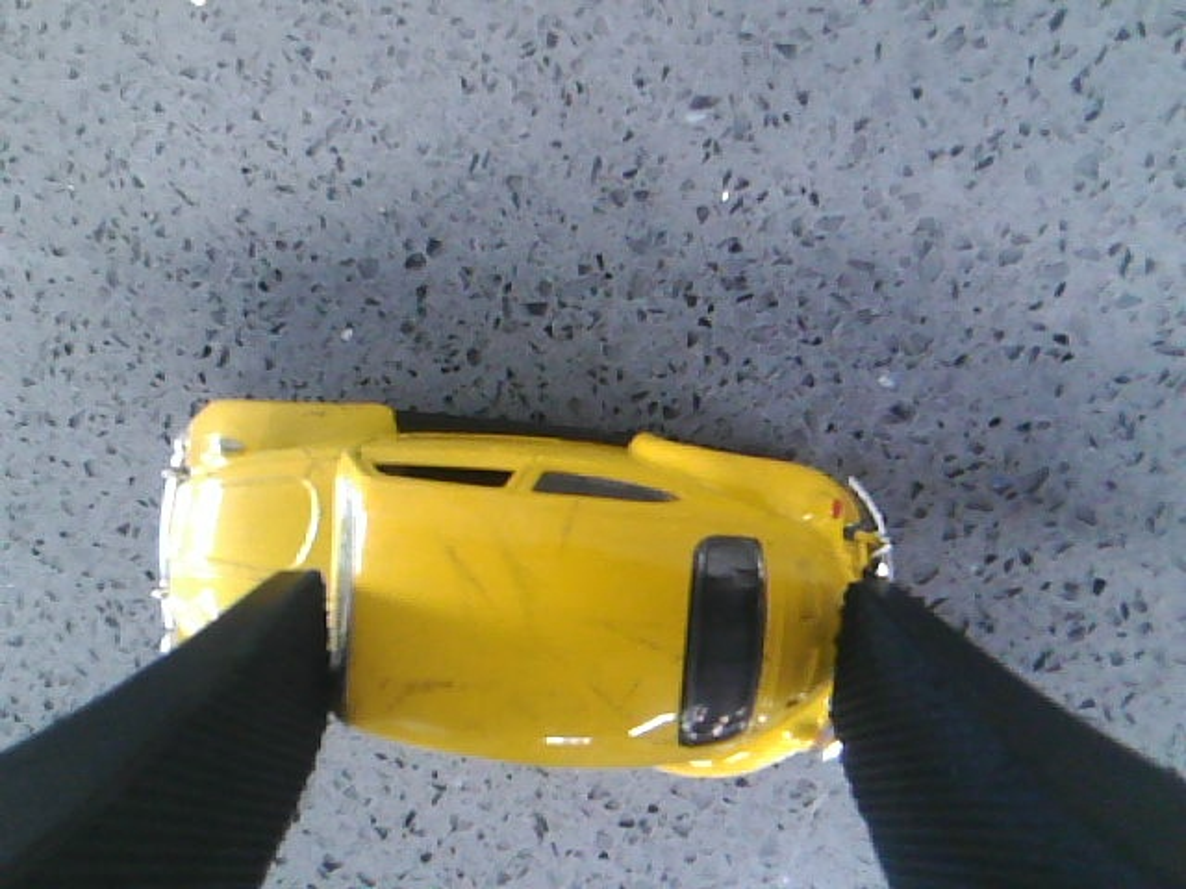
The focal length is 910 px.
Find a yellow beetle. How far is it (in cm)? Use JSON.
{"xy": [549, 601], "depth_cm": 10.3}
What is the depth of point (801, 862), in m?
0.142
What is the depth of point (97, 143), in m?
0.160
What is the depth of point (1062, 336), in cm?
13.6
